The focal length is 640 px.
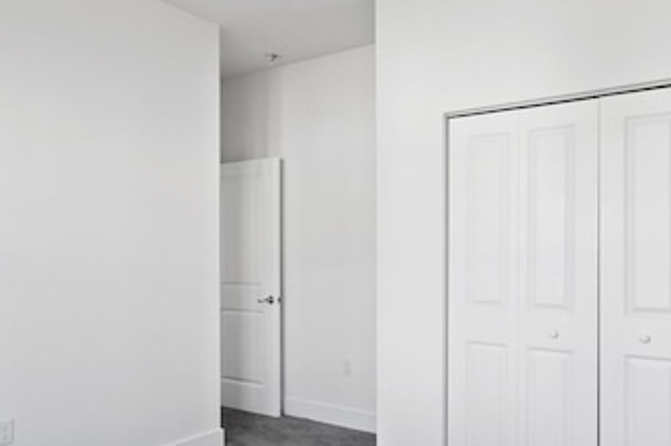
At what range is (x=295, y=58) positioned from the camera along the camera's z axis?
198 inches

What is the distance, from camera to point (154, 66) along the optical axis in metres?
3.83

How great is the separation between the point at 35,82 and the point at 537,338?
9.36ft

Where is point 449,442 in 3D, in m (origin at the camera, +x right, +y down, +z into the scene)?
(0.61, 1.21, 3.56)

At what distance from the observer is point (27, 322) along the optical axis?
3.06 meters

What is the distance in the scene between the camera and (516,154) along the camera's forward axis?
3.38 m

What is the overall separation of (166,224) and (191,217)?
215 millimetres

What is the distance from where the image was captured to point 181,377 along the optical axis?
12.8 ft

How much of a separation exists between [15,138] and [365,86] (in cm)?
256

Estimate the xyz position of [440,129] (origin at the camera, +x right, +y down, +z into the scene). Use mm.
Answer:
(571, -513, 3582)

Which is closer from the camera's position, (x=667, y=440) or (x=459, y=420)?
(x=667, y=440)

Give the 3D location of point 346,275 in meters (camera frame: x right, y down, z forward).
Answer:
(0.07, 0.39, 4.84)

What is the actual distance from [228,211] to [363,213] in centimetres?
125

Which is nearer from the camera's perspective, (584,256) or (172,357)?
(584,256)

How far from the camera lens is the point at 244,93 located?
5444 mm

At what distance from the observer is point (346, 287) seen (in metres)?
4.84

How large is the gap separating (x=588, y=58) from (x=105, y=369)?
296 cm

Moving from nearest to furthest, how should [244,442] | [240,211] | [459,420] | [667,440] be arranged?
[667,440], [459,420], [244,442], [240,211]

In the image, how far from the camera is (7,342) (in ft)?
9.74

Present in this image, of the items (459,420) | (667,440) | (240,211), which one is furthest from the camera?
(240,211)

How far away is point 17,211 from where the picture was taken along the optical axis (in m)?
3.04

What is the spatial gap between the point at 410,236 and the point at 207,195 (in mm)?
1391
